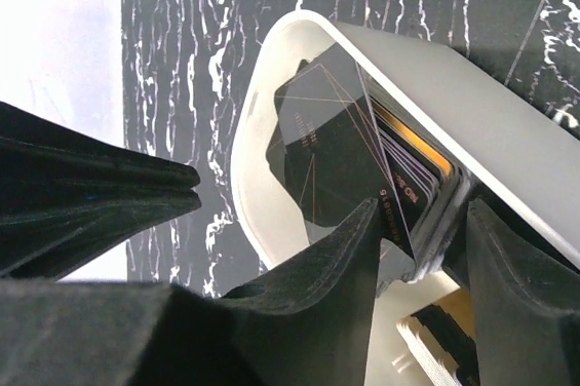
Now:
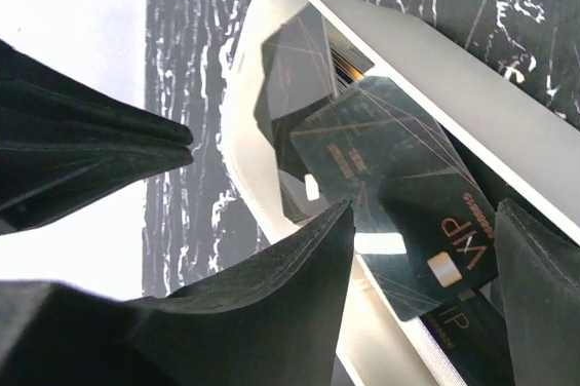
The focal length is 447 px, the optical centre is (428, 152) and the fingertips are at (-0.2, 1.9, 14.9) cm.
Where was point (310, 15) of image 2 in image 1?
[338, 57]
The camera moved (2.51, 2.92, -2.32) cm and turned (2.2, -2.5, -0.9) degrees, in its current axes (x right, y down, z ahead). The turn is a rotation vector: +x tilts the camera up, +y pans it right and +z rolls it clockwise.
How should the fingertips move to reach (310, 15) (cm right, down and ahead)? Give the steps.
Same point in image 1: (338, 57)
Lens distortion: small
Without the rotation = (338, 57) rotated by (-2.2, 2.5, 0.9) degrees = (360, 74)
Parallax in y = 74 − 15 = 59 px
Pixels from centre = 74 − 152 = -78 px
Depth = (focal length × move down − pixels from centre × move ahead) / parallax = (447 × 2.92 − (-78) × (-2.32)) / 59 = (1305.24 − 180.96) / 59 = 1124.28 / 59 = 19.1 cm
Right of the camera = (x − centre x) × depth / focal length = (310 − 428) × 19.1 / 447 = -5.0 cm
Down from the camera = (y − centre y) × depth / focal length = (15 − 152) × 19.1 / 447 = -5.9 cm
Offset = (right, down, depth) − fingertips = (-5.0, -5.9, 19.1) − (-0.2, 1.9, 14.9) = (-4.8, -7.8, 4.2) cm
Between the fingers? no
